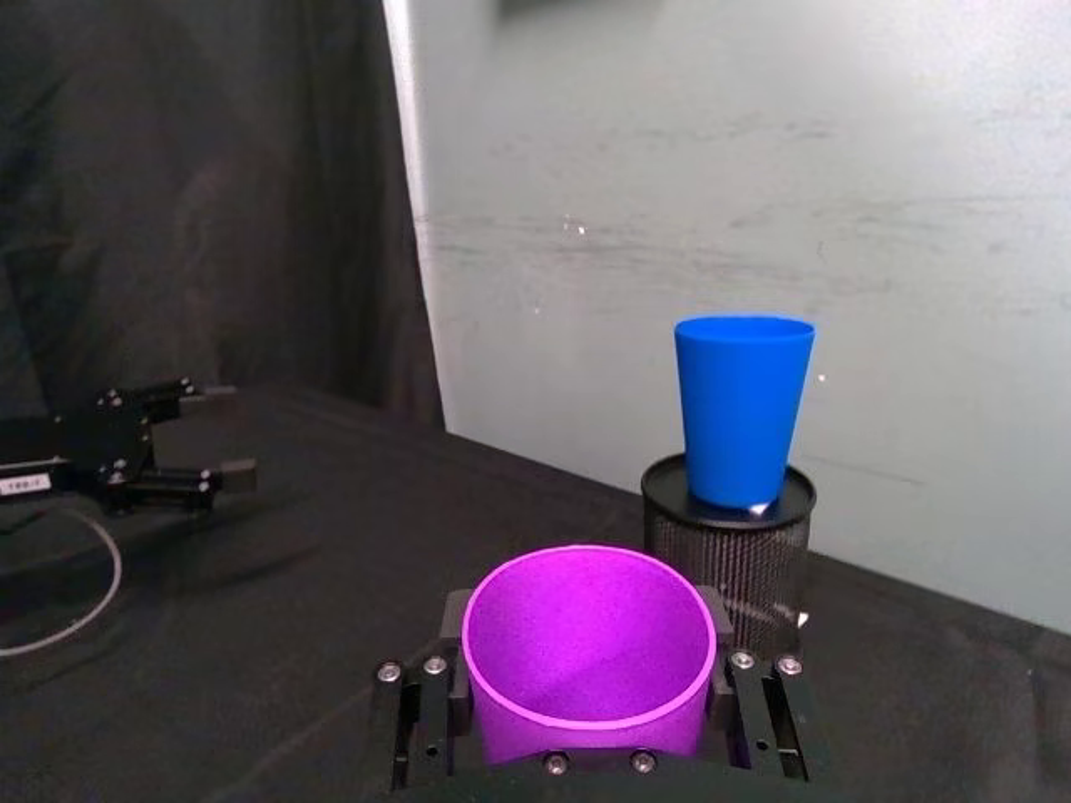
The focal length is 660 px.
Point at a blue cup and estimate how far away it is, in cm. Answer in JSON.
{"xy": [742, 363], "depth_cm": 27.9}
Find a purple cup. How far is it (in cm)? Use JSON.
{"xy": [589, 643], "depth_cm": 16.7}
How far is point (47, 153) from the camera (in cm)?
70.0
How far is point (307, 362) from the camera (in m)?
0.94
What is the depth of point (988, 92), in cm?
52.3
